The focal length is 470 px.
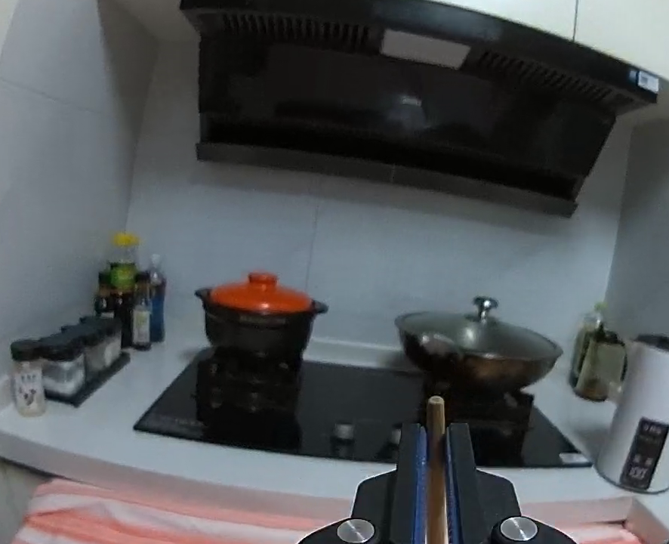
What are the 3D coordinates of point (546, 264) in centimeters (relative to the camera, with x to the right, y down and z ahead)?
(54.3, -2.6, 111.8)

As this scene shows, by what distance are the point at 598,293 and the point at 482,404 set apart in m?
0.570

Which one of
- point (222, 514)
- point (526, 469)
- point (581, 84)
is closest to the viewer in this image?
point (222, 514)

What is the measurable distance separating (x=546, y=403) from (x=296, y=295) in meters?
0.615

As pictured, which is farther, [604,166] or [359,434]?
[604,166]

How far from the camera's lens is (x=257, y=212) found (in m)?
1.118

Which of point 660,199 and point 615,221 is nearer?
point 660,199

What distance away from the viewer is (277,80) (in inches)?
35.27

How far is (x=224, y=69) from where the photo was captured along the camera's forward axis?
2.898 ft

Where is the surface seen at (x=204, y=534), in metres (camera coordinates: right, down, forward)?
(-0.177, 0.314, 0.500)

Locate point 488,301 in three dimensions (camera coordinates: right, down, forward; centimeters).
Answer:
(29.2, 5.4, 85.6)

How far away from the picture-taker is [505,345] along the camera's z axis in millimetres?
779

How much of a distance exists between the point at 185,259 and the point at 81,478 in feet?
2.149

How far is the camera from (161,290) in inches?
42.78

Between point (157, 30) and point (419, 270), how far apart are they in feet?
2.915

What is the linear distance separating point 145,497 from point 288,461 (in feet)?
0.715

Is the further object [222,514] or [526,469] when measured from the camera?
[526,469]

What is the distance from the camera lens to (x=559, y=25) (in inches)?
26.84

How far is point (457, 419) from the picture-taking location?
805 mm

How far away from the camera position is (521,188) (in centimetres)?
100.5

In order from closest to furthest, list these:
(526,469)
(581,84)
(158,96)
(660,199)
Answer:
(526,469), (581,84), (660,199), (158,96)

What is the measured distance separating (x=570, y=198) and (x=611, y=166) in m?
0.234

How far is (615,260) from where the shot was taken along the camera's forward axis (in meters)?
1.100
